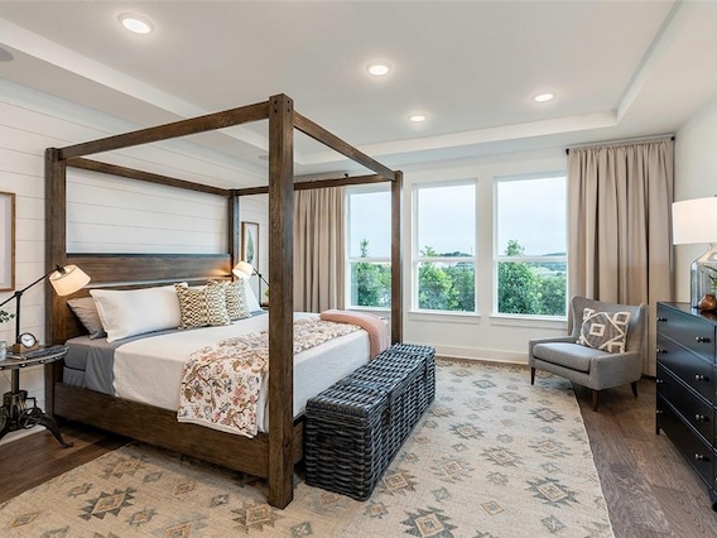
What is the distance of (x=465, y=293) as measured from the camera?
507 centimetres

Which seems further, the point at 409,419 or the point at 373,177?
the point at 373,177

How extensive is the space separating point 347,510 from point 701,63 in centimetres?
346

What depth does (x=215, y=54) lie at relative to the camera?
106 inches

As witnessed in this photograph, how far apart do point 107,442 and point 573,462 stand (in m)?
3.17

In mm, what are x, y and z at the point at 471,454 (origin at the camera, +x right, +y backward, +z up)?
(754, -2569, -1231)

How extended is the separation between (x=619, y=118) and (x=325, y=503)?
4.00 metres

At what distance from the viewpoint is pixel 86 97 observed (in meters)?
3.03

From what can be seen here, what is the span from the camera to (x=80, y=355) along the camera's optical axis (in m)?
2.82

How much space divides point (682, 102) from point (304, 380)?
364cm

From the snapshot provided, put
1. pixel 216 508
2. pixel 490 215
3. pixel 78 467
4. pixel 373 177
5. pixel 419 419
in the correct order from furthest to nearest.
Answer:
pixel 490 215
pixel 373 177
pixel 419 419
pixel 78 467
pixel 216 508

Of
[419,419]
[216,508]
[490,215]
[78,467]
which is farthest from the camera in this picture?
[490,215]

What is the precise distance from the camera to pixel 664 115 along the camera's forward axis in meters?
3.39

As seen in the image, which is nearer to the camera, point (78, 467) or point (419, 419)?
point (78, 467)

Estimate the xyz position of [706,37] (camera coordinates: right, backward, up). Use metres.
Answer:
(1.97, -2.18, 1.31)

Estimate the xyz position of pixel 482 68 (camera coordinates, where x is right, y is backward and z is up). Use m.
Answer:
(0.93, -2.89, 1.50)

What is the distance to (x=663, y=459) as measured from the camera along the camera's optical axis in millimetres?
2474

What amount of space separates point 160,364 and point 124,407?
436 mm

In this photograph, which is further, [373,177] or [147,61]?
[373,177]

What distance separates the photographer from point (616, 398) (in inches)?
141

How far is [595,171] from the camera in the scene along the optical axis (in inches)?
165

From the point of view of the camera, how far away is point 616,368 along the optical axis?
3.33 metres

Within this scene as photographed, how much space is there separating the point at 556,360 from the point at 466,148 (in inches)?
96.9
